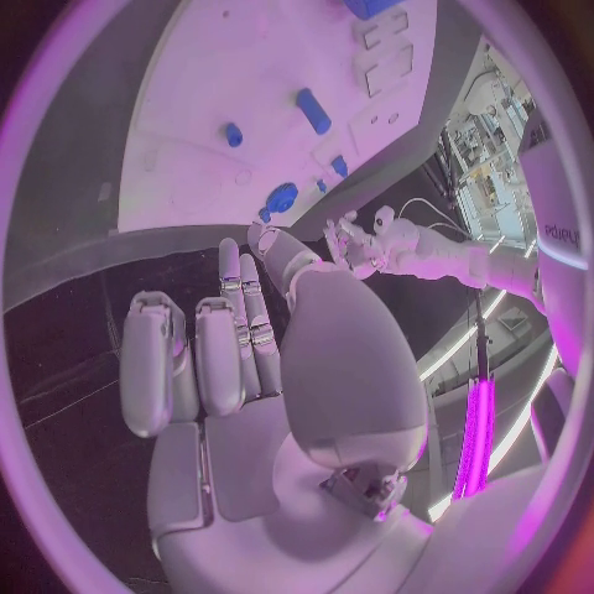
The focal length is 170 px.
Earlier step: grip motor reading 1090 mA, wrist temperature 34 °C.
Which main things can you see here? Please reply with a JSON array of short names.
["robot hand in the foreground", "second robot hand and arm", "pale tabletop or board", "blue parts", "dark floor", "strip lights"]

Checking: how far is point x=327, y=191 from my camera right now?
37.3 cm

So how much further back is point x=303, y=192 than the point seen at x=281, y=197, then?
5.6 cm

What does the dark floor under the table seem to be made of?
It looks like smooth, dark, slightly shiny tiles or panels, though the exact material isn't clear.

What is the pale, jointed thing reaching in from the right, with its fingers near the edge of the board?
It is another robot hand on the end of a robot arm.

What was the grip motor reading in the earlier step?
1090 mA

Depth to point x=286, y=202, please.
28.5 cm

